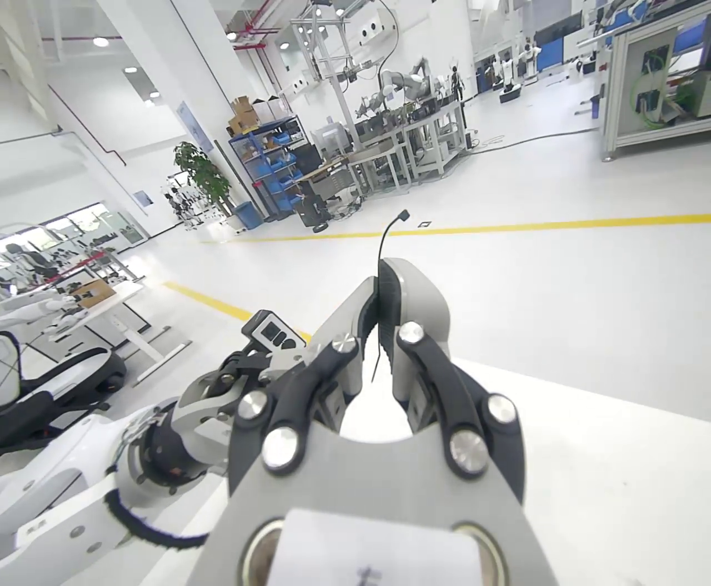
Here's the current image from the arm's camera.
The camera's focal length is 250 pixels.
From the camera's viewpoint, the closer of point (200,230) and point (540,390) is point (540,390).
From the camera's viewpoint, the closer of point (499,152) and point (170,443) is point (170,443).
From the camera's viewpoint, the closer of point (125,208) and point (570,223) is point (570,223).
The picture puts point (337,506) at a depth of 0.05 metres.
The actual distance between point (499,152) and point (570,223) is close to 2.44 metres.
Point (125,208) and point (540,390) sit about 8.52 metres from each other.
